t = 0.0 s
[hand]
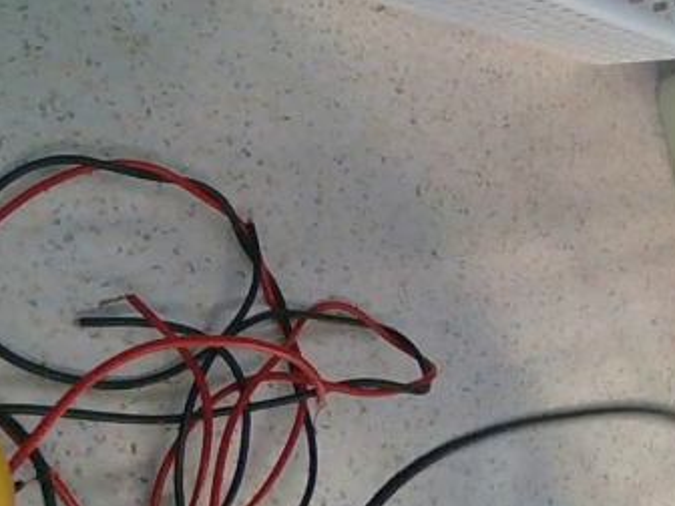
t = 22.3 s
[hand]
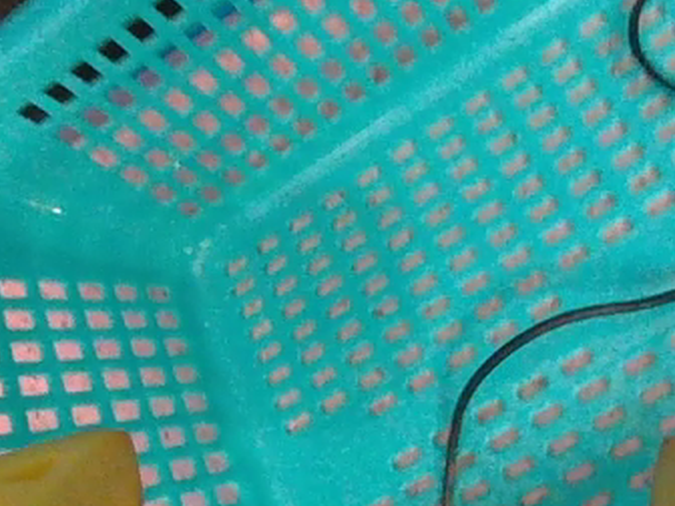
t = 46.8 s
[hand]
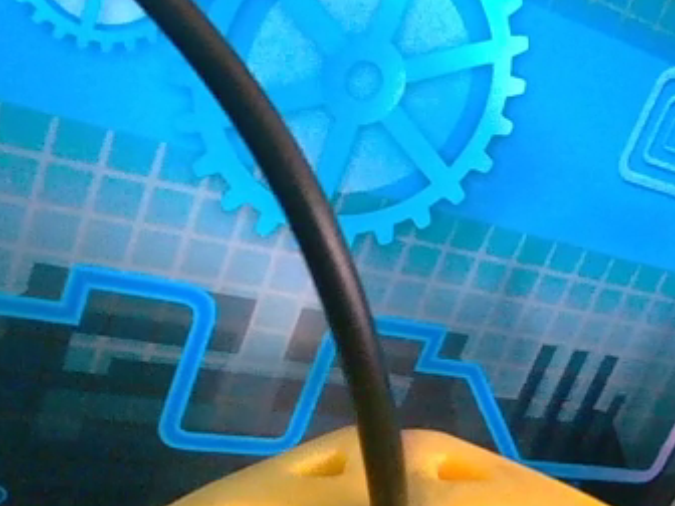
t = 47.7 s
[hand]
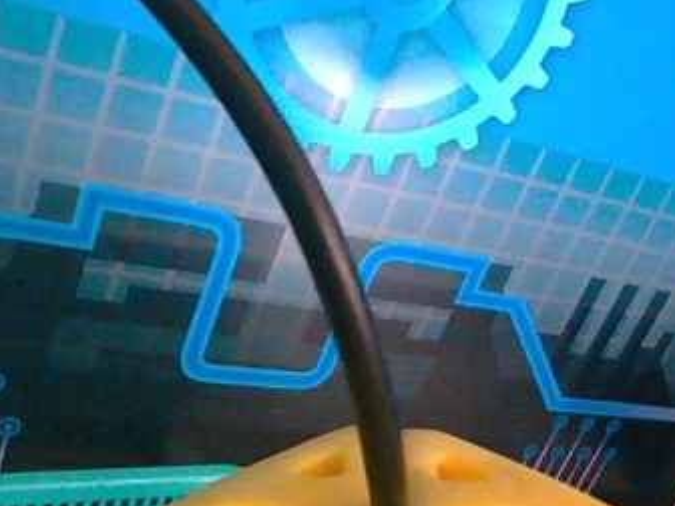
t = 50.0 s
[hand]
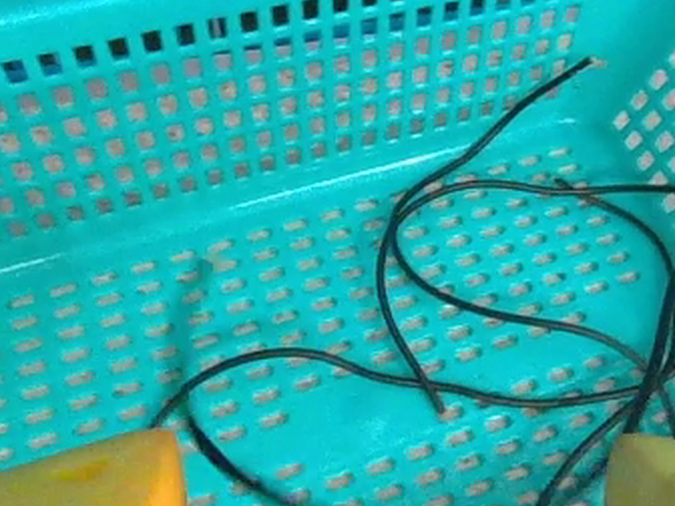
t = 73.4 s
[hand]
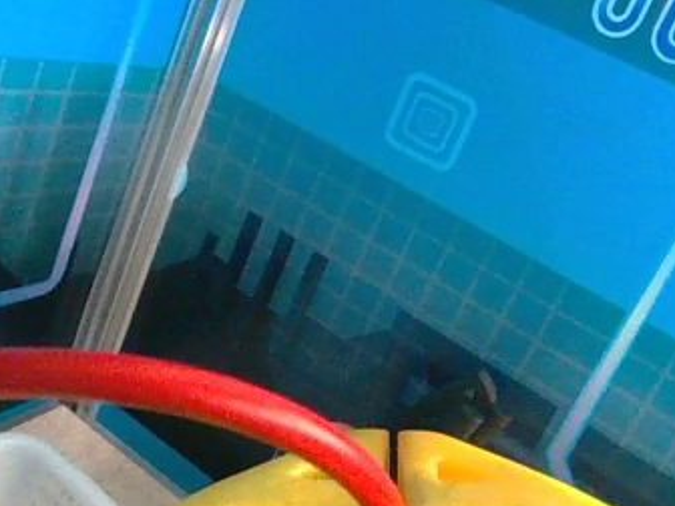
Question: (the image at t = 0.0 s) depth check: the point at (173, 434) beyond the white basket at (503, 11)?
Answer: No

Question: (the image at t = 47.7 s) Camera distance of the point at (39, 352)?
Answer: 0.583 meters

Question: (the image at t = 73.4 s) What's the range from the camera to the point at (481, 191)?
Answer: 0.709 meters

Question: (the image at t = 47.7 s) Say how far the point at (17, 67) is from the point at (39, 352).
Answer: 0.214 meters

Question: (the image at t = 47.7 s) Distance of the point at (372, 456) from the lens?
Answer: 0.071 meters

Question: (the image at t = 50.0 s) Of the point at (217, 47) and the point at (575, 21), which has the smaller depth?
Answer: The point at (217, 47)

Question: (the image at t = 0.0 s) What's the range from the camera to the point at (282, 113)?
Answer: 0.346 meters

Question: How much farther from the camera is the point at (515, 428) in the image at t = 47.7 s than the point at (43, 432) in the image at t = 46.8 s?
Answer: 0.153 meters

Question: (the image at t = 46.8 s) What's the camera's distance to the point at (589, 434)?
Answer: 0.862 meters

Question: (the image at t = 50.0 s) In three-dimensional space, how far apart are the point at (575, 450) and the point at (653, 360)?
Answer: 0.045 meters

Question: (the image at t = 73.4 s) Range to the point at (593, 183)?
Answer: 0.659 meters

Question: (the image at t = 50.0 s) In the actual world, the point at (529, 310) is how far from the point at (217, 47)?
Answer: 0.154 meters

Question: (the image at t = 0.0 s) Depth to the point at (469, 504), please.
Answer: 0.375 meters

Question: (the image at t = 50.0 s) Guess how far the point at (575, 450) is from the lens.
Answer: 0.281 meters

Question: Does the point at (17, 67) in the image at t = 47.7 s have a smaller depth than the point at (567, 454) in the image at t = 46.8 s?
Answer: Yes

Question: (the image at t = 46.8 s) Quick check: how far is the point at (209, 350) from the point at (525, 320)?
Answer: 0.304 meters

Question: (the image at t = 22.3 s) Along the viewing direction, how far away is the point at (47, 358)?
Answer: 0.238 meters

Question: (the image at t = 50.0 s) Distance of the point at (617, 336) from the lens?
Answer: 0.300 meters

